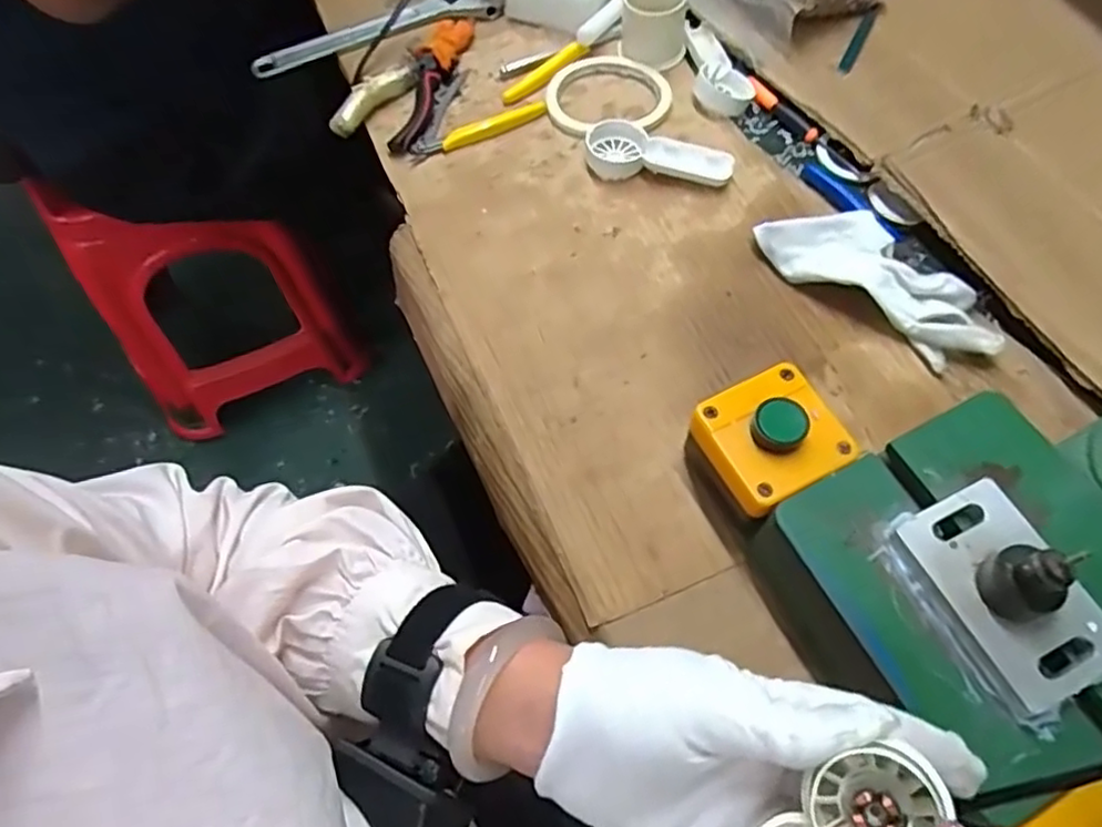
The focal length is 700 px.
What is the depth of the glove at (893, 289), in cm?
46.7
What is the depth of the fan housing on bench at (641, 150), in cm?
53.5
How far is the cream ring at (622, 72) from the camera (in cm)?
56.8
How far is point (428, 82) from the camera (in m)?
0.580
